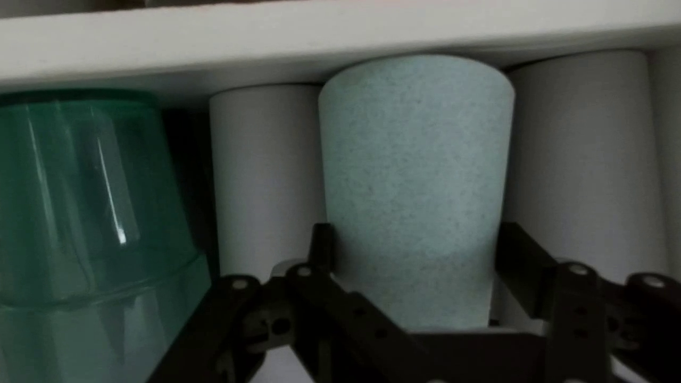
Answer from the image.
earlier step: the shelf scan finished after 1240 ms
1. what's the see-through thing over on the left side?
a green plastic tumbler
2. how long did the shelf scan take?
1240 ms
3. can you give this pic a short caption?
a robot gripper reaches around an upside-down cup on a white shelf.
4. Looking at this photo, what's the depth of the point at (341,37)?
About 131 millimeters.
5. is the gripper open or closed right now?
open, around an object
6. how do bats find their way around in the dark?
many bats use echolocation, making calls and listening for the echoes.
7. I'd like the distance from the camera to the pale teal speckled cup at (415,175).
About 131 millimeters.
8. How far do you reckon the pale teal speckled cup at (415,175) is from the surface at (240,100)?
About 99 millimeters.
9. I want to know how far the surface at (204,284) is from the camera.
About 193 millimeters.
